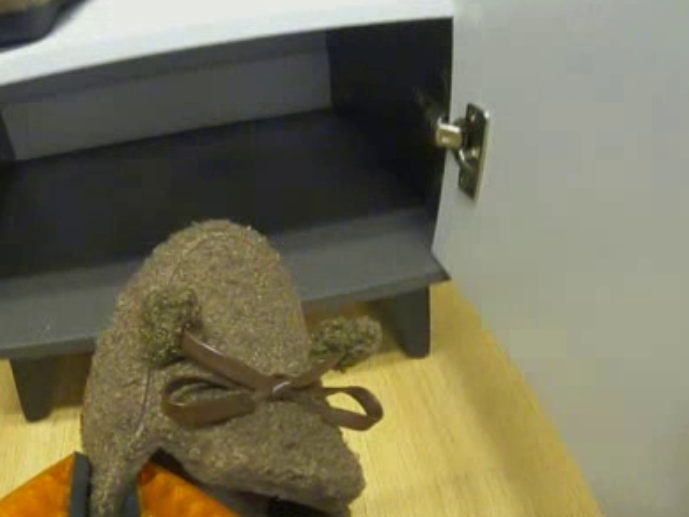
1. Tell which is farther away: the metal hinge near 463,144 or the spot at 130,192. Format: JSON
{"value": "spot at 130,192"}
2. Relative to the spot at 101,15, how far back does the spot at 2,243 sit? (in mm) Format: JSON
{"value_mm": 117}
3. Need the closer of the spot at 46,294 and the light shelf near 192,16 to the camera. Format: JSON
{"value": "light shelf near 192,16"}
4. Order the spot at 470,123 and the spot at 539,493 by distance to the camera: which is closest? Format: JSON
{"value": "spot at 470,123"}
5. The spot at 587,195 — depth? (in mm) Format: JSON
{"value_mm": 249}
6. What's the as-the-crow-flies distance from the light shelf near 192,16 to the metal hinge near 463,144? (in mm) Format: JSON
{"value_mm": 172}
